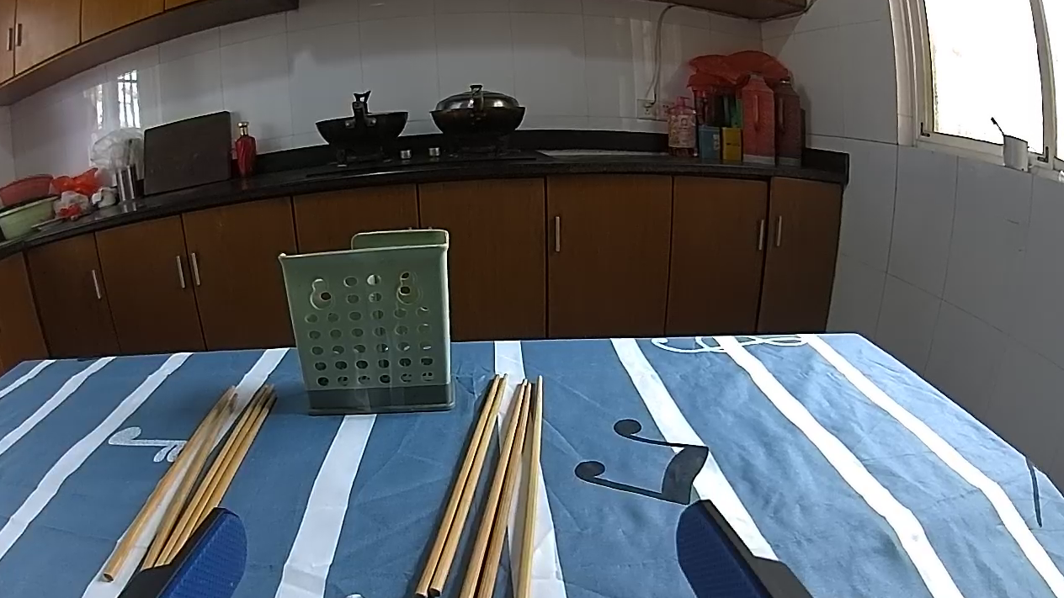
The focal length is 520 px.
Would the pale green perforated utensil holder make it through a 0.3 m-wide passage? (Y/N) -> Y.
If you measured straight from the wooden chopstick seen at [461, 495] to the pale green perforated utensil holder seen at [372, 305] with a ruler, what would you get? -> 0.170 m.
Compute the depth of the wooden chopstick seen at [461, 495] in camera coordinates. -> 0.339 m.
